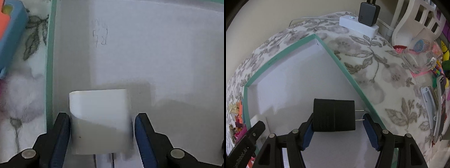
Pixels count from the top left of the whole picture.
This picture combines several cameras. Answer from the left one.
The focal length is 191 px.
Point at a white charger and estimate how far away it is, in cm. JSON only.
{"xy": [98, 114], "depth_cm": 12.0}
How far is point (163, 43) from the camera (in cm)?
17.3
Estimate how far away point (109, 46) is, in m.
0.166
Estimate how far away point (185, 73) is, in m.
0.167
